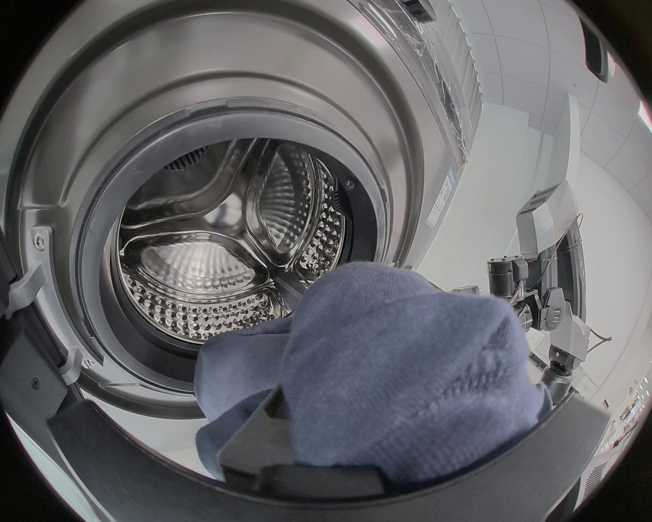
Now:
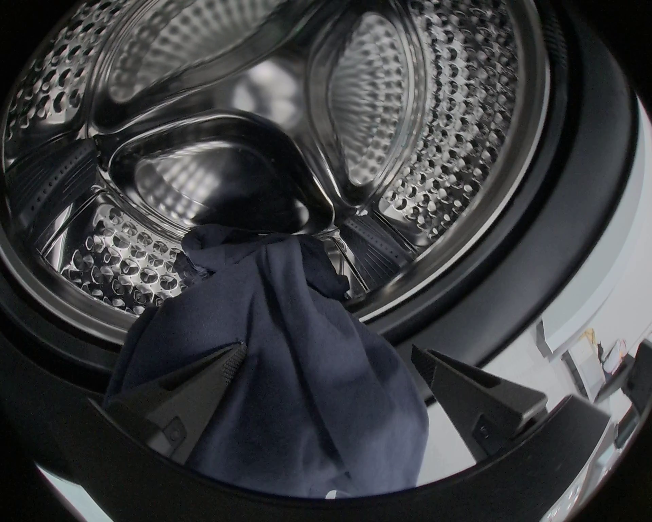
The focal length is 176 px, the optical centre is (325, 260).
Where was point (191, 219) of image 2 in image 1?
[178, 282]
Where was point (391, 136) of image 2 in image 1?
[303, 219]
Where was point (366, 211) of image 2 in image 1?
[290, 267]
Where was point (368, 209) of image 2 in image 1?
[292, 265]
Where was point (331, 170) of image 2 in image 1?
[264, 248]
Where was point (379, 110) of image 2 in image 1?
[290, 208]
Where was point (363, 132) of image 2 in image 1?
[281, 223]
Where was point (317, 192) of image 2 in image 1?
[256, 261]
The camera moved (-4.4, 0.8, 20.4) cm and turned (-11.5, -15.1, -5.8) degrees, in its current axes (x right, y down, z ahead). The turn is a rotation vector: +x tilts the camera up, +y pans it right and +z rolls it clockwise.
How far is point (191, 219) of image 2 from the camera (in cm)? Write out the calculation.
Same point in image 1: (178, 282)
Lens distortion: too large to triangulate
Depth by eye ~ 23.4 cm
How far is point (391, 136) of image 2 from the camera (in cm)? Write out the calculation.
Same point in image 1: (303, 219)
Lens distortion: too large to triangulate
Depth by eye ~ 25.8 cm
